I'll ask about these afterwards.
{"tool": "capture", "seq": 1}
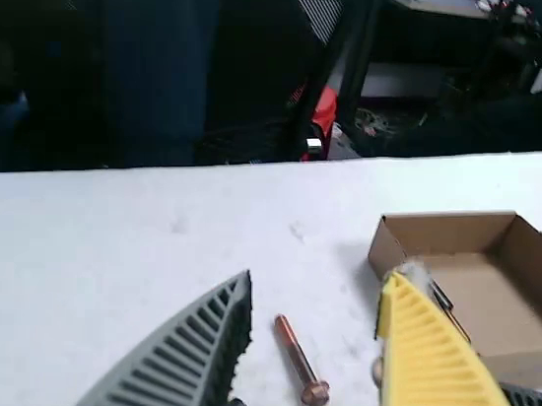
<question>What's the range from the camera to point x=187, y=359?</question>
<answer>I'd estimate 9.3 cm.</answer>
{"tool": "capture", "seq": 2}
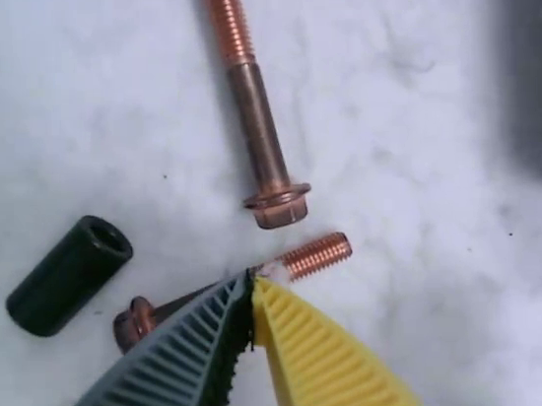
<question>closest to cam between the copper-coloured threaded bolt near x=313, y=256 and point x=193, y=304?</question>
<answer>The closer one is point x=193, y=304.</answer>
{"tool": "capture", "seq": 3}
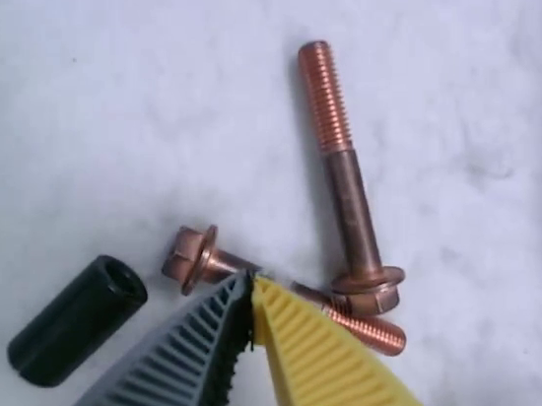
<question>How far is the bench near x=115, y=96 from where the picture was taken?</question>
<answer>About 12.1 cm from the camera.</answer>
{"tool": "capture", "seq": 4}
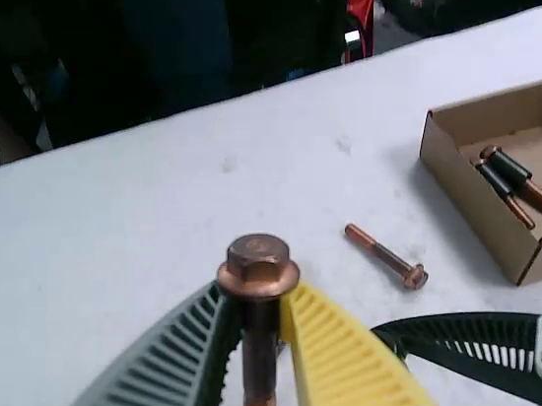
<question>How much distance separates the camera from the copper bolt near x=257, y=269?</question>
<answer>The camera is 11.3 cm from the copper bolt near x=257, y=269.</answer>
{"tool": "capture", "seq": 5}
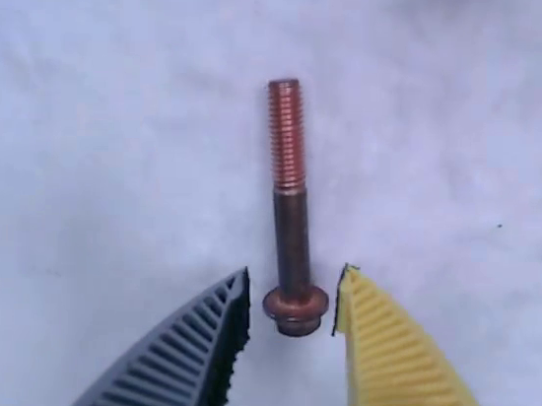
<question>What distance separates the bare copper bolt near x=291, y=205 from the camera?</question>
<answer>12.8 cm from the camera.</answer>
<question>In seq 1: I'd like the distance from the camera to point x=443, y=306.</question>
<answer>Depth: 35.1 cm.</answer>
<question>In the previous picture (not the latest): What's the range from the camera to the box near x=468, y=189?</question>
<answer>I'd estimate 34.0 cm.</answer>
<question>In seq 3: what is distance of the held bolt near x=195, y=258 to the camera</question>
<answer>I'd estimate 12.3 cm.</answer>
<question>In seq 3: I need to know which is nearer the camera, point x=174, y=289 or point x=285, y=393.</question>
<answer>Point x=285, y=393 is nearer the lens.</answer>
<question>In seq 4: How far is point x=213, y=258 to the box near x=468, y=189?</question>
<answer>roughly 20.6 cm</answer>
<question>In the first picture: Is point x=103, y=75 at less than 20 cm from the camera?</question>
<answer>Nope.</answer>
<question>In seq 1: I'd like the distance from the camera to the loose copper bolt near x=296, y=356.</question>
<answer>Around 30.0 cm.</answer>
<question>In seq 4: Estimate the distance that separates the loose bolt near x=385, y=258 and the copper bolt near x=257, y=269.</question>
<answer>It's about 23.3 cm.</answer>
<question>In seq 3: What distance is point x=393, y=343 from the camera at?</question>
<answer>12.9 cm.</answer>
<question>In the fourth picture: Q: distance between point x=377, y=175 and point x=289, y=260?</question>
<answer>Approximately 29.7 cm.</answer>
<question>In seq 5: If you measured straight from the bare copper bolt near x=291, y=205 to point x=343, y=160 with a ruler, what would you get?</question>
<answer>I'd say 2.0 cm.</answer>
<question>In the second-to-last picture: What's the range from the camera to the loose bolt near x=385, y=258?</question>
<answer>Depth: 32.8 cm.</answer>
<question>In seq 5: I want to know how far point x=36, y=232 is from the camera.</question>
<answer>It's roughly 14.7 cm from the lens.</answer>
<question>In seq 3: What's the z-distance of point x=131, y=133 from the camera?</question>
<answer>Its depth is about 12.2 cm.</answer>
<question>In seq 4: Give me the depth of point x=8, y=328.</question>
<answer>Close to 32.8 cm.</answer>
